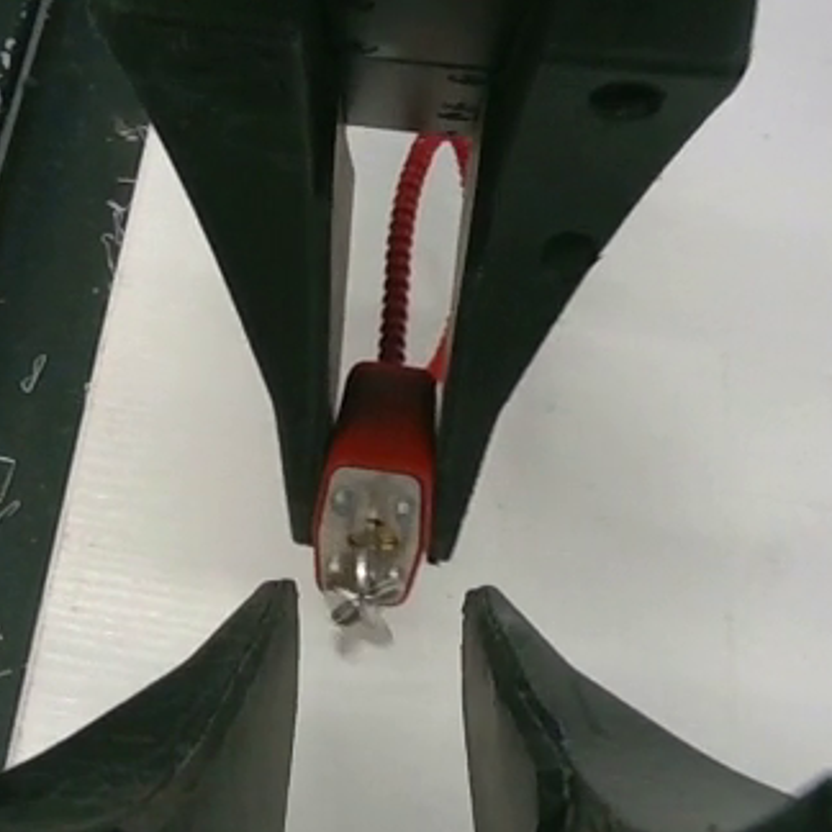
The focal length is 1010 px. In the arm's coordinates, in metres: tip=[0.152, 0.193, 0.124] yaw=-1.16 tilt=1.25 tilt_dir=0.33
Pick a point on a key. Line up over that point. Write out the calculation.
Key: pixel (368, 599)
Where the gripper would land: (277, 719)
Error right in the picture ≈ 0.004 m
Error up in the picture ≈ 0.008 m
Picture right, in the arm's axes = (cos(yaw), sin(yaw)) = (cos(-1.16), sin(-1.16)) = (0.399, -0.917)
Picture up, in the arm's axes = (-sin(yaw), cos(yaw)) = (0.917, 0.399)
Move = error right · picture right + error up · picture up = 0.004 · (0.399, -0.917) + 0.008 · (0.917, 0.399) = (0.009, 0.000) m
New position = tip + move = (0.152, 0.193) + (0.009, 0.000) = (0.161, 0.193) m
Length of the move = √(0.009² + 0.000²) = 0.009 m
Already lined up (within 0.02 m)? 0.009 < 0.02, so yes
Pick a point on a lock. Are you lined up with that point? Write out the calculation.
Lock: pixel (381, 463)
Where the gripper would land: (277, 719)
Error right in the picture ≈ 0.002 m
Error up in the picture ≈ 0.027 m
Picture right, in the arm's axes = (cos(yaw), sin(yaw)) = (cos(-1.16), sin(-1.16)) = (0.399, -0.917)
Picture up, in the arm's axes = (-sin(yaw), cos(yaw)) = (0.917, 0.399)
Move = error right · picture right + error up · picture up = 0.002 · (0.399, -0.917) + 0.027 · (0.917, 0.399) = (0.026, 0.009) m
New position = tip + move = (0.152, 0.193) + (0.026, 0.009) = (0.178, 0.202) m
Length of the move = √(0.026² + 0.009²) = 0.028 m
Lined up (within 0.02 m)? 0.028 ≥ 0.02, so no
